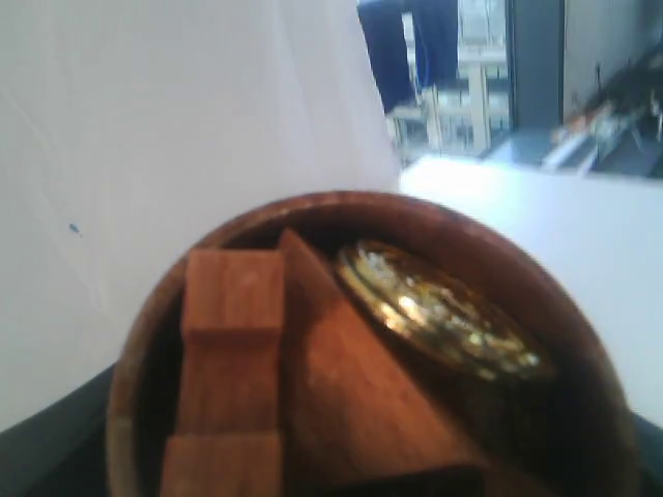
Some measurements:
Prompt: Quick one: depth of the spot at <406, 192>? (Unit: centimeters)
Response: 67.2 cm.

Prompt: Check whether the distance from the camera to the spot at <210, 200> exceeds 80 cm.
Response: No.

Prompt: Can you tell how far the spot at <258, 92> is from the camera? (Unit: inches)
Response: 21.4 in.

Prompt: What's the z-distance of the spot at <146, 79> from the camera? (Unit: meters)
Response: 0.463 m.

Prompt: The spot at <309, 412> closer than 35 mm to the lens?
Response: No.

